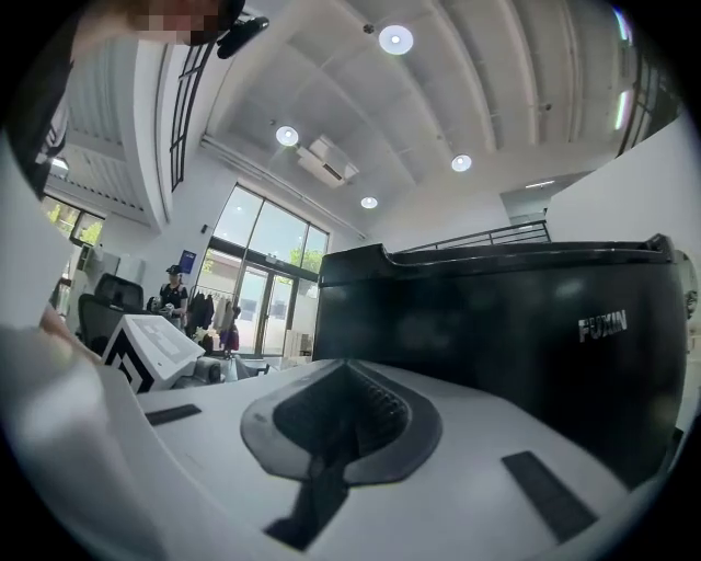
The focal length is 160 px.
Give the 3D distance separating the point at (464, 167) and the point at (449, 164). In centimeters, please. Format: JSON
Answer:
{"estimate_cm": 140}
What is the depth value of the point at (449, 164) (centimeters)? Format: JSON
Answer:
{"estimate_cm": 430}
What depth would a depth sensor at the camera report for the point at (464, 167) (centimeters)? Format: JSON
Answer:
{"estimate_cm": 325}
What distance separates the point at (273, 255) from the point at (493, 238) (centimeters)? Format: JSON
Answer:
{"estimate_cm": 617}
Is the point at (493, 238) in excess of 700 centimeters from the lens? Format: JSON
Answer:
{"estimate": false}
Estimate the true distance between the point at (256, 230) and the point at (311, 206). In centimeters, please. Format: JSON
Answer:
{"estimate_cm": 202}
